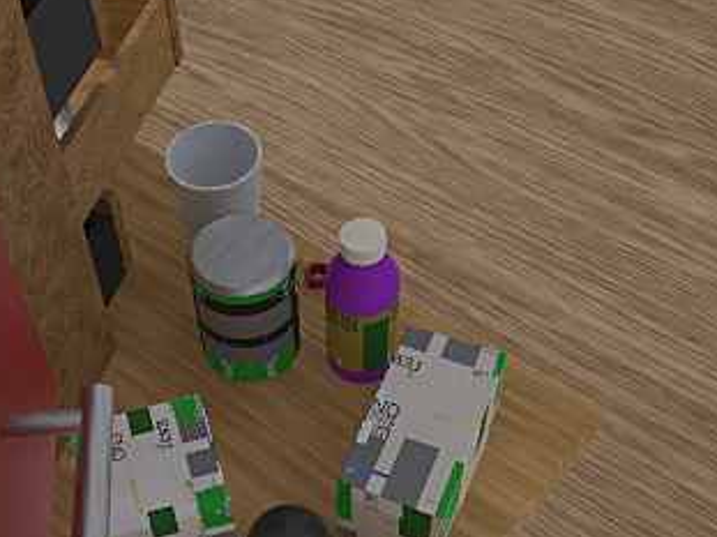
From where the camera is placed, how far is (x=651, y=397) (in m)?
1.682

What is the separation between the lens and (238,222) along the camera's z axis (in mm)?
782

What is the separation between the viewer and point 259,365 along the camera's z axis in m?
0.809

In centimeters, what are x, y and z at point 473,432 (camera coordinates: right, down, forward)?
(7.0, 10.2, 71.6)

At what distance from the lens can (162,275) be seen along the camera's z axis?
894 millimetres

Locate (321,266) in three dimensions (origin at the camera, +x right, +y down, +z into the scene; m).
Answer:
(-0.030, -0.002, 0.888)

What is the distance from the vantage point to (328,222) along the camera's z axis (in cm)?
189.6

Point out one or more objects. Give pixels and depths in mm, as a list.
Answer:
- cup [215, 164]: 872 mm
- bottle [363, 303]: 756 mm
- can [245, 296]: 746 mm

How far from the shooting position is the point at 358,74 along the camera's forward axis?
212.8 cm

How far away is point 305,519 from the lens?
0.700 m

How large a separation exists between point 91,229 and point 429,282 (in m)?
1.030

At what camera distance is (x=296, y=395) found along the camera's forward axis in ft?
2.698
